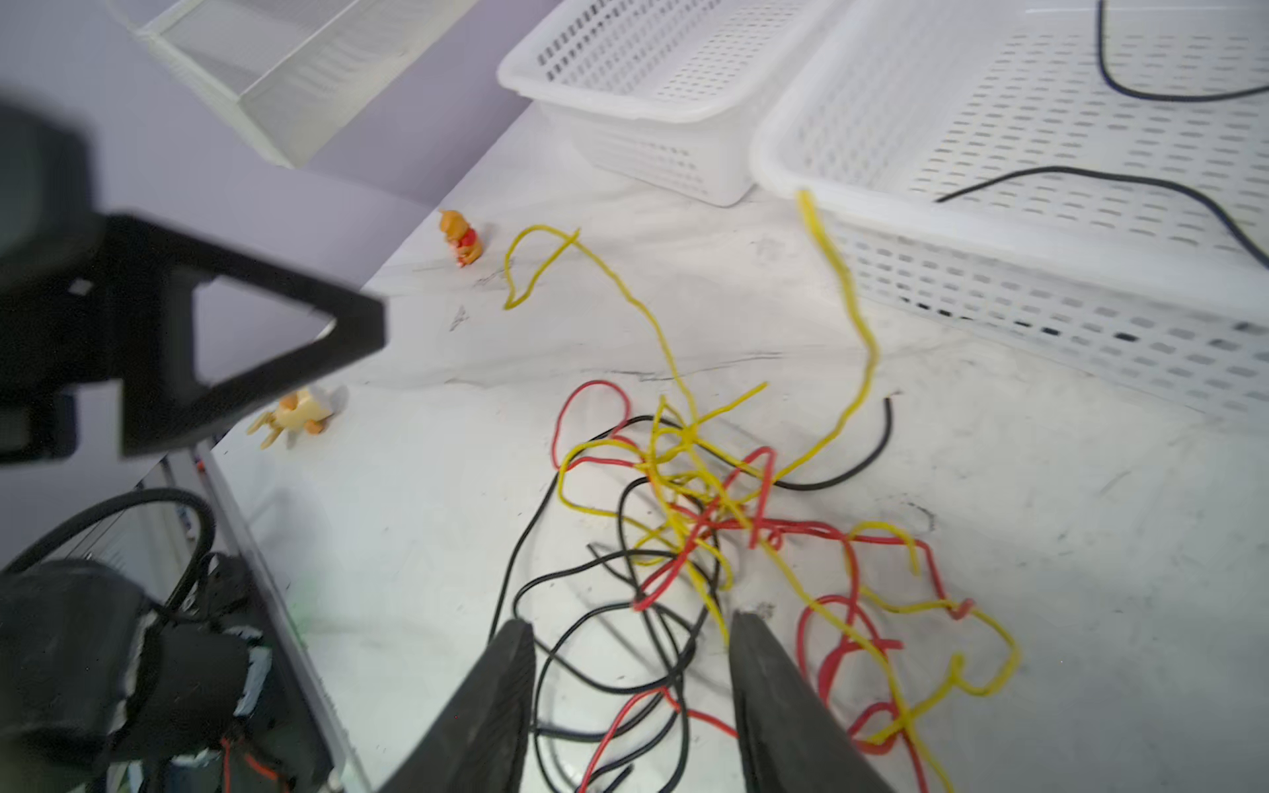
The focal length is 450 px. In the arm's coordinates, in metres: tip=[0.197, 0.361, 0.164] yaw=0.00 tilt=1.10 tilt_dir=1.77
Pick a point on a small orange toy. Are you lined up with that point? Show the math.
Small orange toy: at (456, 229)
Where the gripper would land if it went straight down: (737, 675)
Gap right in the picture ≈ -0.210 m
Gap up in the picture ≈ 0.344 m
Picture right, in the arm's axes = (cos(yaw), sin(yaw)) = (cos(0.00), sin(0.00)) = (1.000, 0.000)
Picture up, in the arm's axes = (-sin(yaw), cos(yaw)) = (0.000, 1.000)
Move = gap right · picture right + gap up · picture up = -0.210 · (1.000, 0.000) + 0.344 · (0.000, 1.000) = (-0.210, 0.344) m
Target = tip + move = (0.197, 0.361) + (-0.210, 0.344) = (-0.013, 0.705) m
Length of the move = √((-0.210)² + 0.344²) = 0.403 m
Lined up (within 0.02 m)? 0.403 ≥ 0.02, so no
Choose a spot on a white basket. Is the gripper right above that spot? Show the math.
White basket: at (945, 94)
Where the gripper would land if it went straight down: (737, 675)
Gap right in the picture ≈ 0.198 m
Gap up in the picture ≈ 0.327 m
Picture right, in the arm's axes = (cos(yaw), sin(yaw)) = (cos(0.00), sin(0.00)) = (1.000, 0.000)
Picture up, in the arm's axes = (-sin(yaw), cos(yaw)) = (0.000, 1.000)
Move = gap right · picture right + gap up · picture up = 0.198 · (1.000, 0.000) + 0.327 · (0.000, 1.000) = (0.198, 0.327) m
Target = tip + move = (0.197, 0.361) + (0.198, 0.327) = (0.395, 0.688) m
Length of the move = √(0.198² + 0.327²) = 0.382 m
Lined up (within 0.02 m)? 0.382 ≥ 0.02, so no
